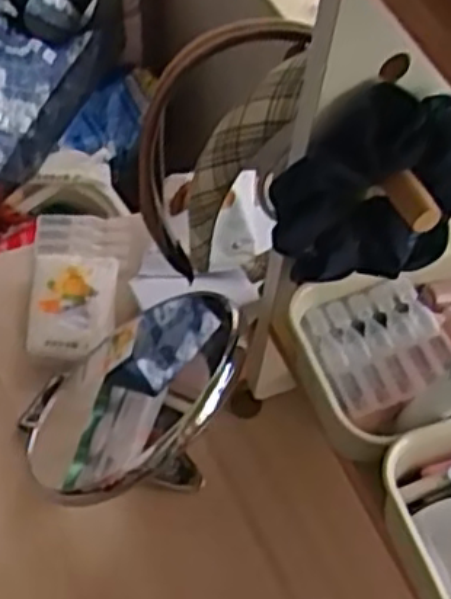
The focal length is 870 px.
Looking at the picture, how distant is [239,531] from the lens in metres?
0.52

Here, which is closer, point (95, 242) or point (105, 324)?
point (105, 324)

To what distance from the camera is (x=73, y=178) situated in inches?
34.16

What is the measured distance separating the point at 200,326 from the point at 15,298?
14.44 inches

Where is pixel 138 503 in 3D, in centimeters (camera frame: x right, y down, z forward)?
(-5.3, 12.5, 52.2)

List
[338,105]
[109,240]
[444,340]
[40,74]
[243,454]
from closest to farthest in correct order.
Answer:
[338,105] → [444,340] → [243,454] → [109,240] → [40,74]

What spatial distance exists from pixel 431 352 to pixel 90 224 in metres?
0.29

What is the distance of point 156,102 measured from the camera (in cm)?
47.0

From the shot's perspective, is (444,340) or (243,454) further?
(243,454)

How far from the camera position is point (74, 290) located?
1.894 ft

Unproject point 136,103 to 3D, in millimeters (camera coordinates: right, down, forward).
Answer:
(-101, -219, 999)

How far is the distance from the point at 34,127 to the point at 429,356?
0.50 meters

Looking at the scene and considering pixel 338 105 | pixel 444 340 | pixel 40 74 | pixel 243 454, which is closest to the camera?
pixel 338 105

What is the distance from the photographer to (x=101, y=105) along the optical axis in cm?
96.4

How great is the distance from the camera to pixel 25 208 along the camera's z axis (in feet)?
2.87

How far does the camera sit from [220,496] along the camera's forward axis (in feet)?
1.75

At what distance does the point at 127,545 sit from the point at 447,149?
11.08 inches

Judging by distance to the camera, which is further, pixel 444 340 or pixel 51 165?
pixel 51 165

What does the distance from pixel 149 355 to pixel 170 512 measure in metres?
0.37

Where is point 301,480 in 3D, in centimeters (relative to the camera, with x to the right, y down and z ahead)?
(4.9, 11.6, 54.8)

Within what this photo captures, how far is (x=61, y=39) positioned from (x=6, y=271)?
34.8 centimetres

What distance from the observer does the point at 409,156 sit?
15.57 inches

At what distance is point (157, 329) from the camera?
0.88m
